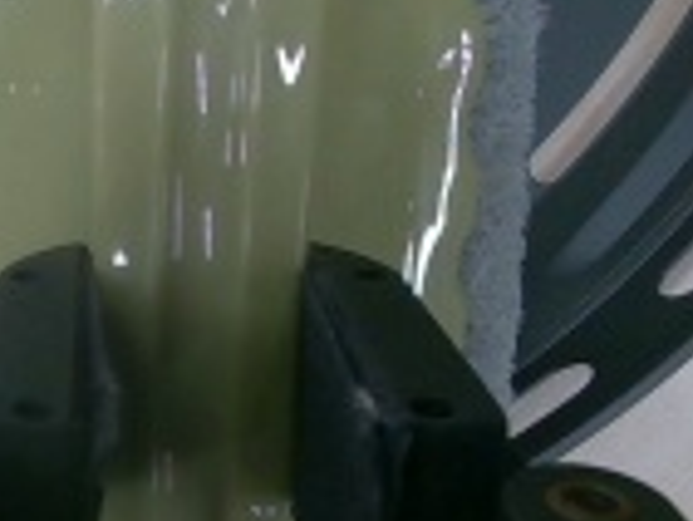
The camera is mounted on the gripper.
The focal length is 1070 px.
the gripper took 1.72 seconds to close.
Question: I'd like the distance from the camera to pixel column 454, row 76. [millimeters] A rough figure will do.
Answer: 121 mm.

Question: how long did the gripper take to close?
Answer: 1.72 seconds

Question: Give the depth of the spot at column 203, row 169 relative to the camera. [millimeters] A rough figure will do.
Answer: 95 mm.

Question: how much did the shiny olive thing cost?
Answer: i can't tell its price from the photo.

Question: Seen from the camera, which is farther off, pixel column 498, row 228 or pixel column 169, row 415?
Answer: Pixel column 498, row 228.

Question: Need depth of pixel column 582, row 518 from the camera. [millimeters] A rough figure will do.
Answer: 76 mm.

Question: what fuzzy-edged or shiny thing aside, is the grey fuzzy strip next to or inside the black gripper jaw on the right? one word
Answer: next

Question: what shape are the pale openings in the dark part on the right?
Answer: they're long slots with rounded ends.

